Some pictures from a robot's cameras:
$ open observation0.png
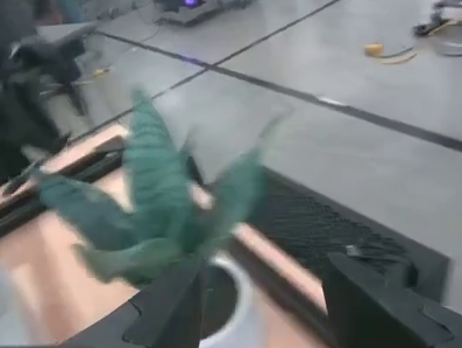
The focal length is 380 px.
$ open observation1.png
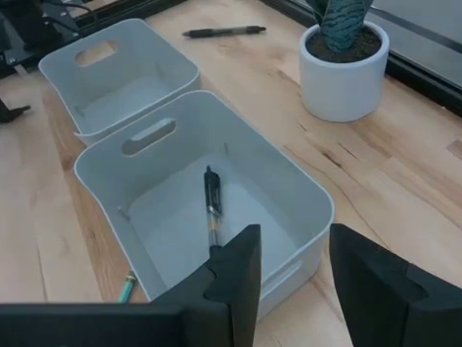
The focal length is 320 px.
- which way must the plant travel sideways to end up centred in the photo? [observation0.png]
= right
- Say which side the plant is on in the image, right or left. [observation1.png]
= right
